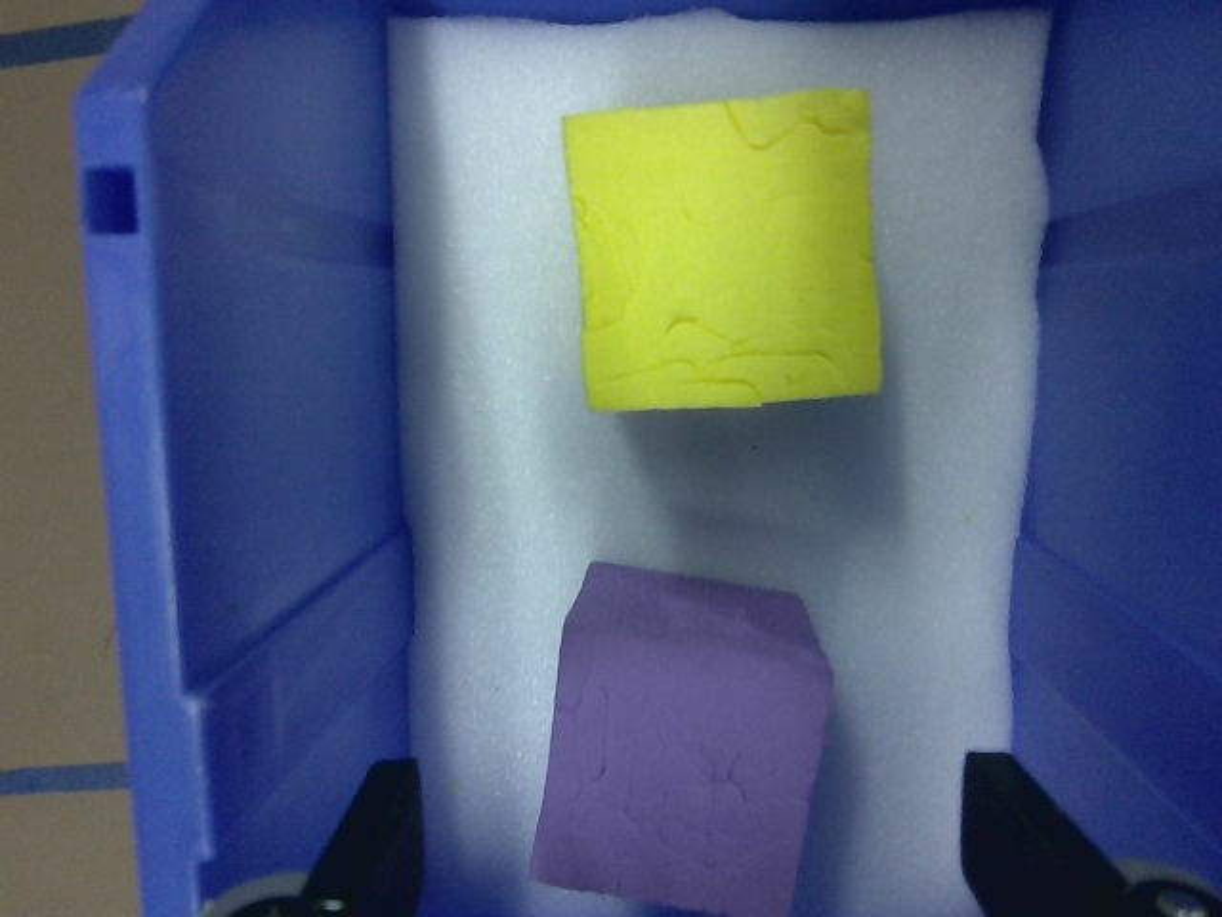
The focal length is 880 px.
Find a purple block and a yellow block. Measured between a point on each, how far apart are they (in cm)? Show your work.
Purple block: pixel (686, 755), depth ≈ 19.1 cm
Yellow block: pixel (730, 251), depth ≈ 17.6 cm
Difference in the image plane ≈ 10.6 cm
Depth difference = 19.1 - 17.6 = 1.5 cm
Straight-line distance = sqrt(difference in the image plane^2 + depth difference^2) = sqrt(10.6^2 + 1.5^2) = 10.7 cm
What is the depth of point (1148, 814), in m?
0.182
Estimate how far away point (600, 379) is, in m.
0.182
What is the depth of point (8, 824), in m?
0.316
